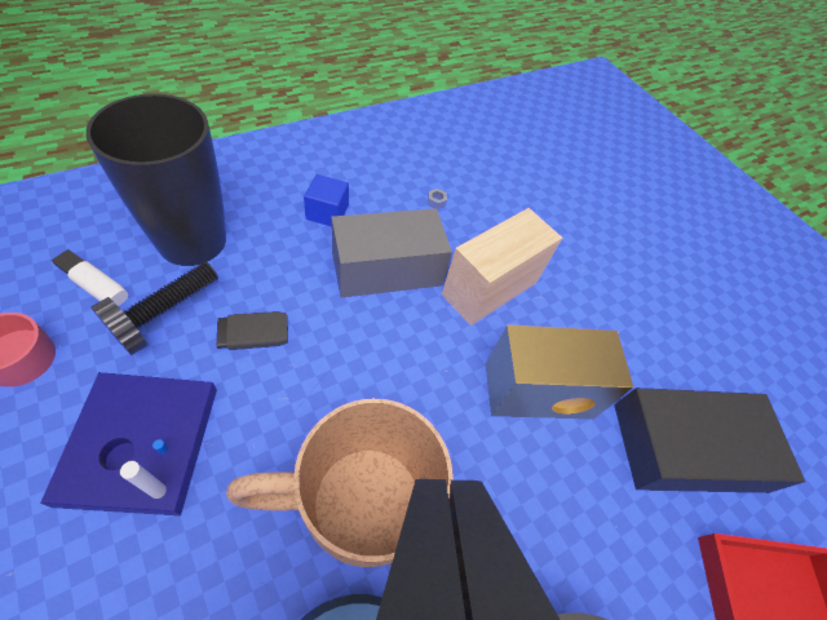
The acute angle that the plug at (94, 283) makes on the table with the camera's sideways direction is 33°.
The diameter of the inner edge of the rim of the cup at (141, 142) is 6.3 cm.
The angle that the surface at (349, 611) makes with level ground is 2°.
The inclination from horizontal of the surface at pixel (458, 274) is 90°.
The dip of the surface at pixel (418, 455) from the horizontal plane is 85°.
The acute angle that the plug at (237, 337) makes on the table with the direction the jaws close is 11°.
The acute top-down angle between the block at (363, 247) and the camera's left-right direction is 13°.
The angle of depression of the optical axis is 56°.
